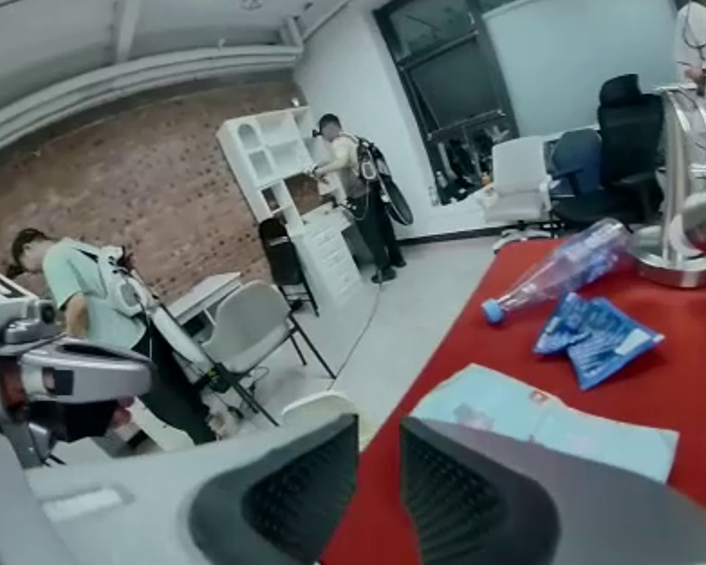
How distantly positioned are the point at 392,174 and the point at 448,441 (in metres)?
2.977

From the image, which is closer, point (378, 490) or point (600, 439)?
point (600, 439)

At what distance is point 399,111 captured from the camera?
2365 millimetres

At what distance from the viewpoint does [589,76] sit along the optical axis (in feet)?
4.588

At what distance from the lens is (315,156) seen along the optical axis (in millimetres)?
2756

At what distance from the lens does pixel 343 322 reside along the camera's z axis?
2.157 m

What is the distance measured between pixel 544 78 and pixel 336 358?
280.8 cm

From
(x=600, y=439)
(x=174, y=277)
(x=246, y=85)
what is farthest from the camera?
(x=246, y=85)

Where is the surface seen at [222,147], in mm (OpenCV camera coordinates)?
(-1215, -1244, 2271)

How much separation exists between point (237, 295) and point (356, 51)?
8.656ft

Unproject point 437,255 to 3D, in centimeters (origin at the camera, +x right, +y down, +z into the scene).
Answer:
(82.6, -26.7, 256.5)

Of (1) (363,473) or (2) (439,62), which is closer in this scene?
(1) (363,473)

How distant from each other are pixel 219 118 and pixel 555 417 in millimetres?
3051

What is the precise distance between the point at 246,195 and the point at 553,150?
8.838 ft

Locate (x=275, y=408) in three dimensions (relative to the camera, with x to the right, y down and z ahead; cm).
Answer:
(-48.3, 77.0, 156.1)

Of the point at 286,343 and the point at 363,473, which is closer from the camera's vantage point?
the point at 363,473

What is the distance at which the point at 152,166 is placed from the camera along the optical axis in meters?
1.917

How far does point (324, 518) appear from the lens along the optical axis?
3.03 inches

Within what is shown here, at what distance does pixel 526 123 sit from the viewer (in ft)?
6.371

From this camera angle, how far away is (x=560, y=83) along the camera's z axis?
1.582 meters

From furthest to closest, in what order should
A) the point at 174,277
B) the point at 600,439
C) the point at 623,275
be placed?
the point at 174,277 > the point at 623,275 > the point at 600,439

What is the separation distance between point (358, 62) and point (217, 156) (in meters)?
1.646

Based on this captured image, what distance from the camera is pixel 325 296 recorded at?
2.449 m
